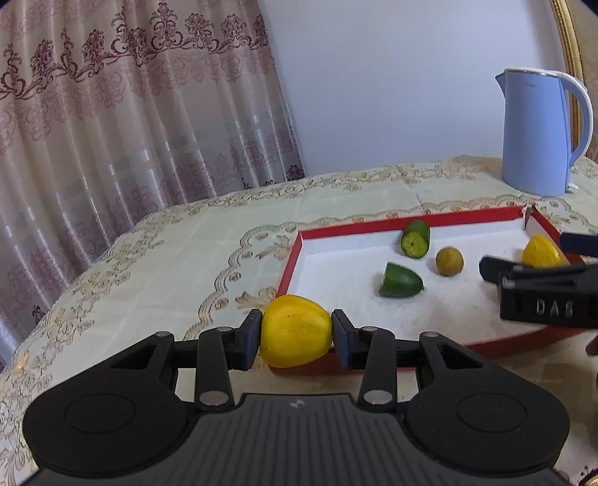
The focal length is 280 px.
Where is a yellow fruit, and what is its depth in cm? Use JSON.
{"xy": [295, 326], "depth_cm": 13.2}
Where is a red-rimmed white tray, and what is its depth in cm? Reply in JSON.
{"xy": [335, 265], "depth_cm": 32.5}
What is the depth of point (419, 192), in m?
0.450
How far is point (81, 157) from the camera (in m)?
0.599
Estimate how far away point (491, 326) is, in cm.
19.5
